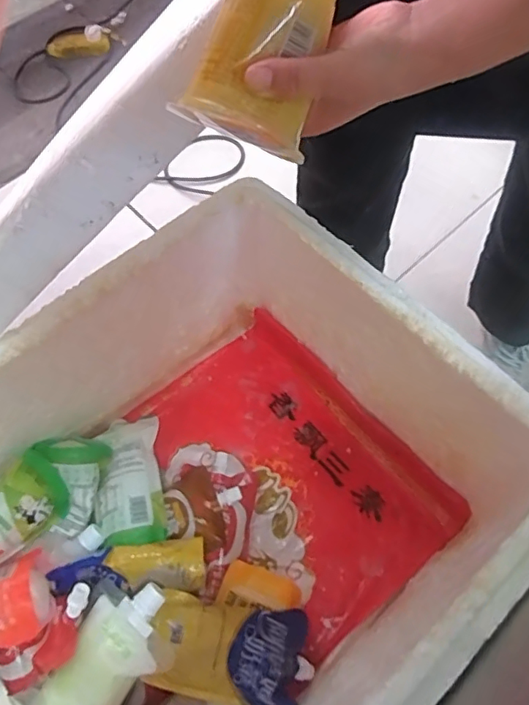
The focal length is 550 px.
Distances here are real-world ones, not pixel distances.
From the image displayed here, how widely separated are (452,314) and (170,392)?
0.601 metres

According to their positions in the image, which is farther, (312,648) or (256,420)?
(256,420)

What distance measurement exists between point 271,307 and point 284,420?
154 mm

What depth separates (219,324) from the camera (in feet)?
2.512

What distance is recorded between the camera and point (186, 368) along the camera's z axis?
76.4 centimetres

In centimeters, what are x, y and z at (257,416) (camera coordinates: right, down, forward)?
(-1.0, 8.6, 75.1)

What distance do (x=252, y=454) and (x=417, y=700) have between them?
37.5 centimetres

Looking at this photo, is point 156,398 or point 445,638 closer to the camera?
point 445,638

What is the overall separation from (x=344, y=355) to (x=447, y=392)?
13.9 centimetres

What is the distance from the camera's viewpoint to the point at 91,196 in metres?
0.417

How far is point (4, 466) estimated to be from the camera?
24.21 inches

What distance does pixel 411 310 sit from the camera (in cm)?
51.8

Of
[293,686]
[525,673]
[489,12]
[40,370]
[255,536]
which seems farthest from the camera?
[255,536]

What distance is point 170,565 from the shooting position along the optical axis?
58.3 cm

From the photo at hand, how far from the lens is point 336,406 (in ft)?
2.451

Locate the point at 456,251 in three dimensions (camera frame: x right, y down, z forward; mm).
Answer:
(389, -206, 1132)

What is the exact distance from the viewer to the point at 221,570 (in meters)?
0.637

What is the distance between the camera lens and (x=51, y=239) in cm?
44.0

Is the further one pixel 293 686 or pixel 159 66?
pixel 293 686

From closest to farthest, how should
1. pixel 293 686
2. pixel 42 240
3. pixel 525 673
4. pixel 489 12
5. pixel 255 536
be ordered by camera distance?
1. pixel 489 12
2. pixel 525 673
3. pixel 42 240
4. pixel 293 686
5. pixel 255 536

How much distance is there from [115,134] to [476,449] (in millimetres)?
442

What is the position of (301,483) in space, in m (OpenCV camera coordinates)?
(0.047, 0.165, 0.709)

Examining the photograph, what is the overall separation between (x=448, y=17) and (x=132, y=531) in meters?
0.546
